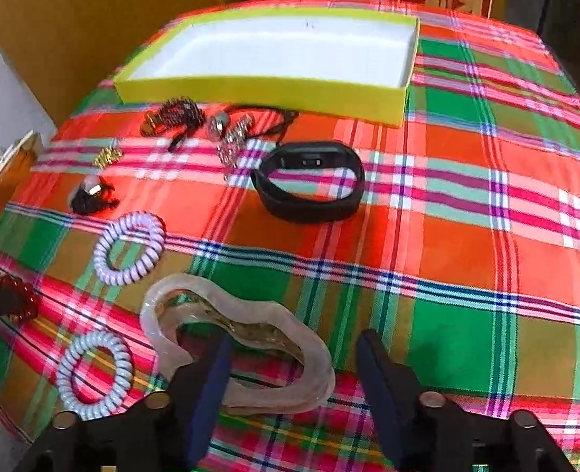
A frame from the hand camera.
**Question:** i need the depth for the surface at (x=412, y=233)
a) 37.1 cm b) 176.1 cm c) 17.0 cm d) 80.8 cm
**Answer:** c

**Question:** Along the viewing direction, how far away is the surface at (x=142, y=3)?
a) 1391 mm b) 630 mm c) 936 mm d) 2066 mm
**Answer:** b

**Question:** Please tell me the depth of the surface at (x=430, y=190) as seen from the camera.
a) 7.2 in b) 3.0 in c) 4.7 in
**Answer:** a

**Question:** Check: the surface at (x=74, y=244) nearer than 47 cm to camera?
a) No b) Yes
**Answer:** b

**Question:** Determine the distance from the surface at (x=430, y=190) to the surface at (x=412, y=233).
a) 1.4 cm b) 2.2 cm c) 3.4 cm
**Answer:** c

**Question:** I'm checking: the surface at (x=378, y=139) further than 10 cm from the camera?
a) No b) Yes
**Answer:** b

